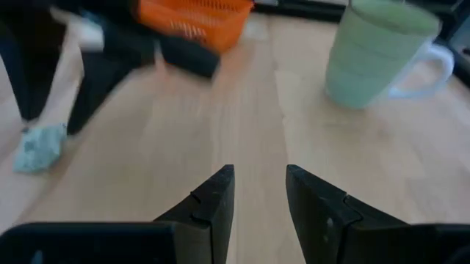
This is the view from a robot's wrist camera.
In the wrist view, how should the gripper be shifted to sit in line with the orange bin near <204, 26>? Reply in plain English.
4.9cm left and 7.6cm up, then it's aligned.

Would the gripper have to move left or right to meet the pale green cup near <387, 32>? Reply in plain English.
Right, that's it.

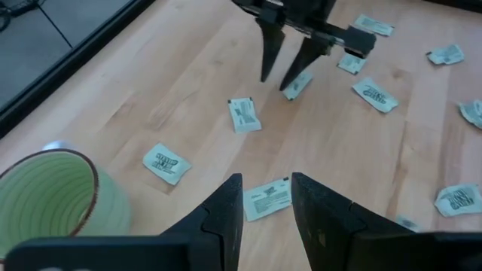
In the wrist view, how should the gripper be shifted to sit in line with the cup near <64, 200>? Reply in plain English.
19.2cm left and 8.8cm down, then it's aligned.

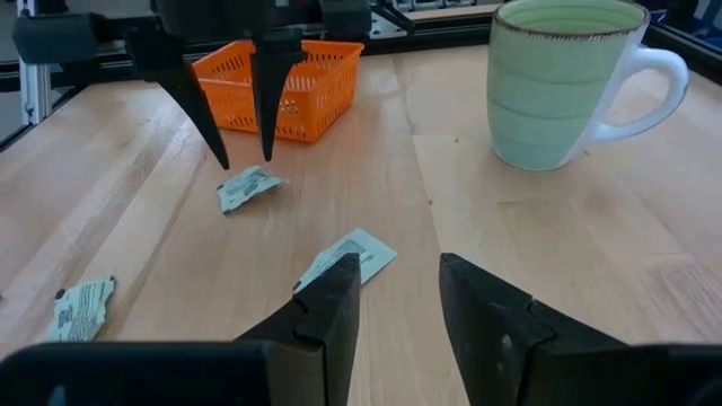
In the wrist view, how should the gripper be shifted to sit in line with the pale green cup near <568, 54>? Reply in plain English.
10.5cm right and 6.3cm up, then it's aligned.

